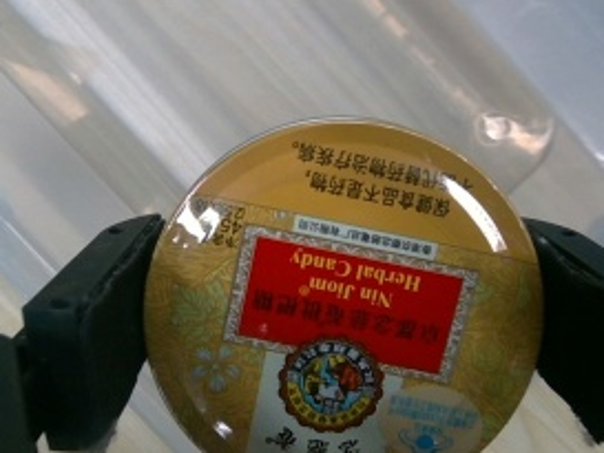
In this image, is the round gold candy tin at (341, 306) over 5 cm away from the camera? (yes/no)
Yes.
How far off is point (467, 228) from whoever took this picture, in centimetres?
That's 7.1 cm.
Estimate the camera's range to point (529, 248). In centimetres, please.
Approximately 7.2 cm.
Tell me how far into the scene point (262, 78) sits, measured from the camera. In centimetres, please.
The depth is 21.5 cm.
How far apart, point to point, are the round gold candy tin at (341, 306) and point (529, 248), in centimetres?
Estimated: 2.9 cm.
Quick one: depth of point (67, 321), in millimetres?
Estimated at 60 mm.
